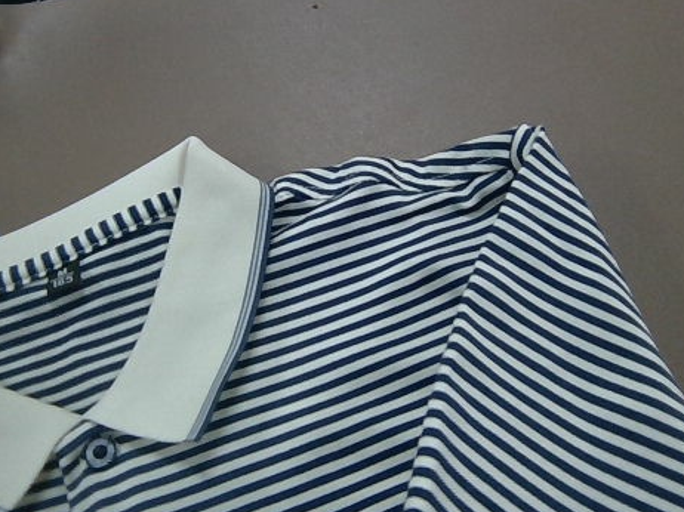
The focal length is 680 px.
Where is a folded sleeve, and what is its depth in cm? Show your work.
Position in the image: (551, 355)
Edge pixels: (404, 510), (659, 356)
Span in pixels = sqrt((659 - 404)^2 + (510 - 356)^2) = 298 px
Physical span: about 9.4 cm
Distance from the camera = focal length * physical span / span in pixels = 680 * 9.4 / 298 = 21.4 cm
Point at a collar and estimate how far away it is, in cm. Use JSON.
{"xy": [179, 312], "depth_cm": 26.9}
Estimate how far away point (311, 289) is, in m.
0.27
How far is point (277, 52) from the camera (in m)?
0.34
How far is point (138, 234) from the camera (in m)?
0.29
